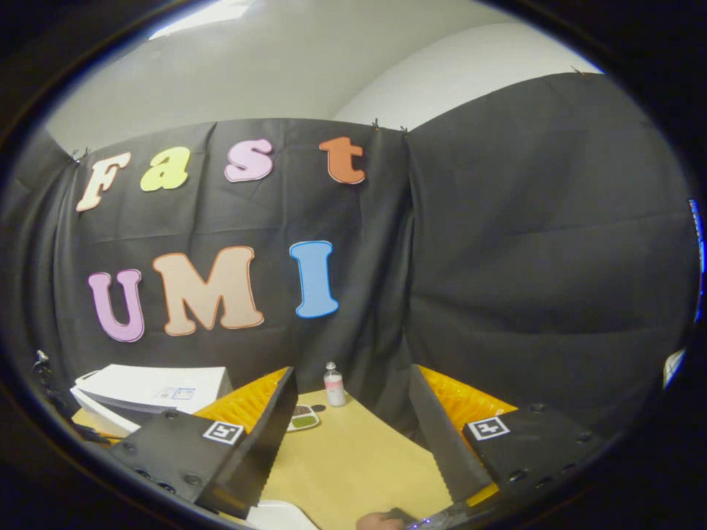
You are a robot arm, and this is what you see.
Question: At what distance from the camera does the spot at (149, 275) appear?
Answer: I'd estimate 23.0 in.

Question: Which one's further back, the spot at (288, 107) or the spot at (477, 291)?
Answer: The spot at (288, 107) is farther.

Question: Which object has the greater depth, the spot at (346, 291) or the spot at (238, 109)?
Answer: The spot at (238, 109) is more distant.

